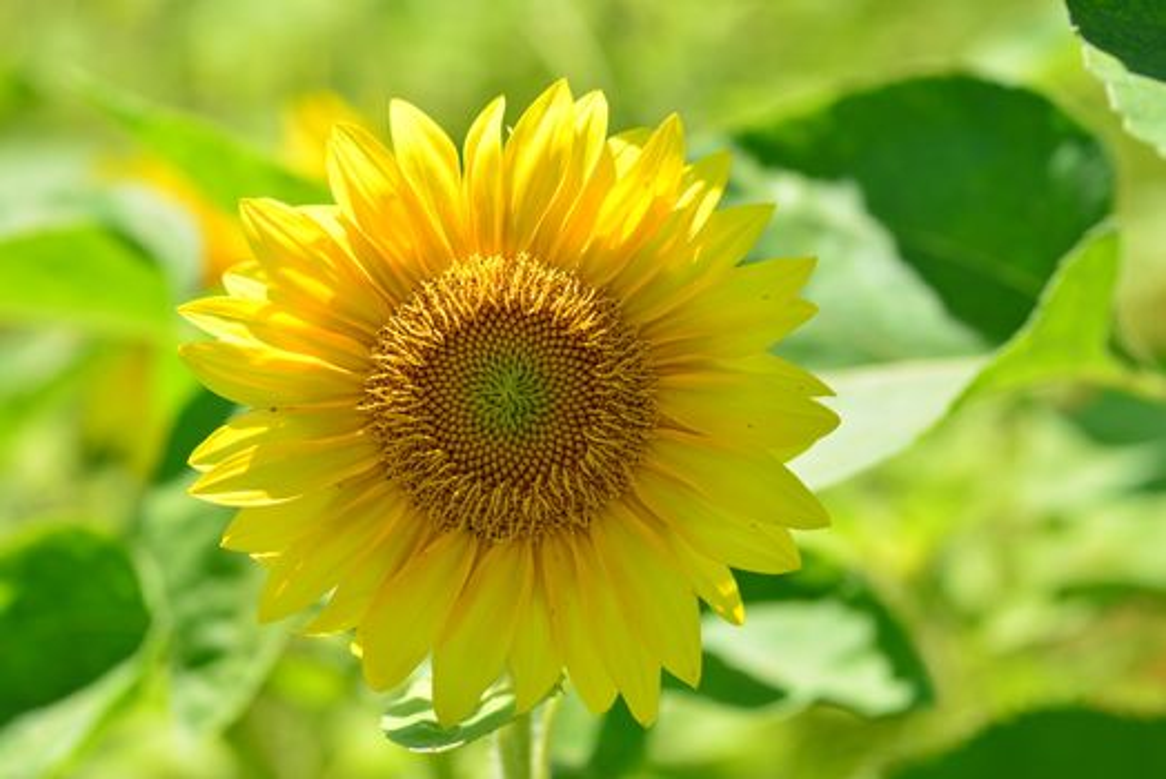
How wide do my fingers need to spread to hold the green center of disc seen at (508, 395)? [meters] 0.019 m
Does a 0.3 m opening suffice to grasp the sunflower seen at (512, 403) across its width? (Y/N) Y
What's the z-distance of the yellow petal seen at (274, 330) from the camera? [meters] 0.591 m
